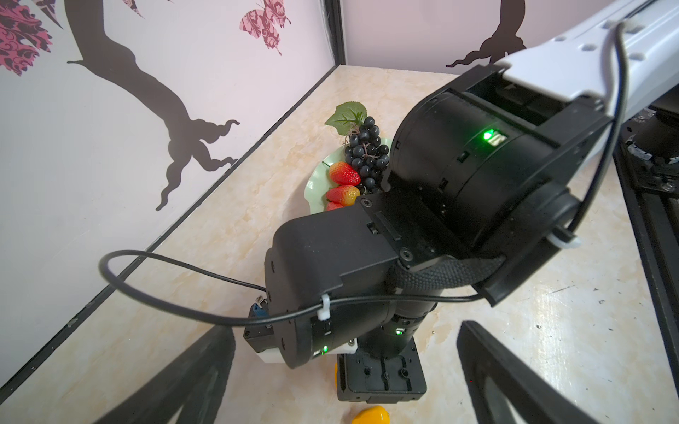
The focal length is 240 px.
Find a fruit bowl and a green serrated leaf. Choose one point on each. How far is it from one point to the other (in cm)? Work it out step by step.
Fruit bowl: pixel (319, 183), depth ≈ 41.0 cm
Green serrated leaf: pixel (350, 113), depth ≈ 42.2 cm
Offset across the image ≈ 12.8 cm
Depth offset = 42.2 - 41.0 = 1.2 cm
Distance = √(offset across the image² + depth offset²) = √(12.8² + 1.2²) = 12.9 cm
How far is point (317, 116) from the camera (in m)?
0.642
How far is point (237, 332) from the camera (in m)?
0.324
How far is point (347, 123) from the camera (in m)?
0.435
